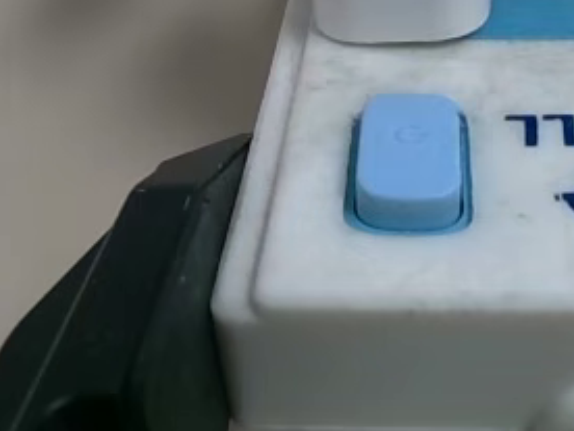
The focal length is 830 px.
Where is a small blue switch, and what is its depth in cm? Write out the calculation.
Position in the image: (412, 178)
Edge pixels: (354, 163), (464, 163)
Span in pixels = 464 - 354 = 110 px
Physical span ≈ 1.1 cm
Distance = focal length * physical span / span in pixels = 830 * 1.1 / 110 = 8.3 cm
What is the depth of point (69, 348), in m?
0.064
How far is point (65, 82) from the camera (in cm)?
15.2
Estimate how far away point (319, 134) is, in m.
0.093
